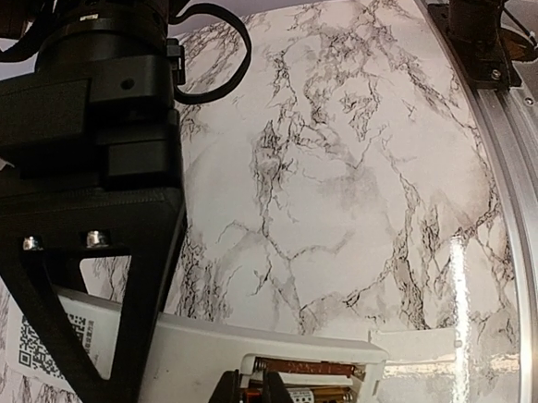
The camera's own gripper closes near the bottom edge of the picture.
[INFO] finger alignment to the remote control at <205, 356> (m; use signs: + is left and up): (0.015, 0.006)
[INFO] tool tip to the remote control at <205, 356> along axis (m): 0.007
